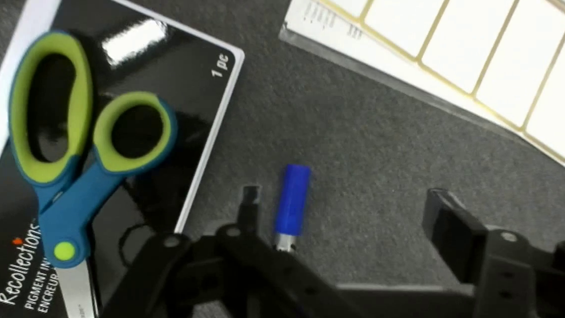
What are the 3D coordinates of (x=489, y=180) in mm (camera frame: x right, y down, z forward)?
(158, 17, 282)

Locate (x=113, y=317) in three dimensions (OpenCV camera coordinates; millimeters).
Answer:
(-38, 35, 81)

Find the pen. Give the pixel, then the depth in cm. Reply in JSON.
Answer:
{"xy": [294, 199], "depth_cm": 23.7}

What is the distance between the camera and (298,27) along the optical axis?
0.806 feet

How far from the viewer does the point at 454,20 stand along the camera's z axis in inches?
10.65

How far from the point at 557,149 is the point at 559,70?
0.202 ft

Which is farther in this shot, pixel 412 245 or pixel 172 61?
pixel 412 245

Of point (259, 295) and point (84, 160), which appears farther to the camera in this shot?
point (84, 160)

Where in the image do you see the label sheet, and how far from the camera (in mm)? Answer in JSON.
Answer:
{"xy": [439, 48], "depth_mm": 268}

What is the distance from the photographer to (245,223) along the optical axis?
0.410 ft

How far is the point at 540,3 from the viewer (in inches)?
11.31

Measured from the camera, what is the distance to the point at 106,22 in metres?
0.206

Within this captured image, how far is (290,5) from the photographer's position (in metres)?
0.245

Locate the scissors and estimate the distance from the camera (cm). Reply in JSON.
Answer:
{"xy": [66, 234], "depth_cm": 19.3}

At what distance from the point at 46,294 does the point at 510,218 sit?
32.2cm

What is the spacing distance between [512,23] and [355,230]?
19.7cm

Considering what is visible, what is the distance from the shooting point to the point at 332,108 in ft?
0.830

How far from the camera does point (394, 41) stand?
0.854ft

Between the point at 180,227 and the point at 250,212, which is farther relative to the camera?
the point at 180,227

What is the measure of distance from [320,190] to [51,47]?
0.581 feet

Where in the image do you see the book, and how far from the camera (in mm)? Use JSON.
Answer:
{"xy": [165, 206], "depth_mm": 215}
